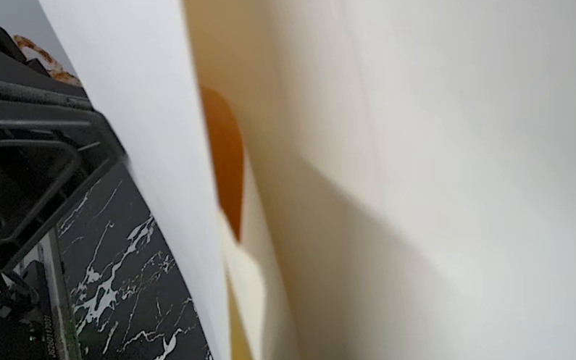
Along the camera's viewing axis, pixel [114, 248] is 0.422 m out.
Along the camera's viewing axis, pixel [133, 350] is 0.350 m out.
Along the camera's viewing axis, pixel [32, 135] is 0.135 m out.
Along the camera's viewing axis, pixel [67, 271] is 0.455 m out.
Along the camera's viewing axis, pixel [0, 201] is 0.154 m out.
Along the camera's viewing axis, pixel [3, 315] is 0.431 m out.
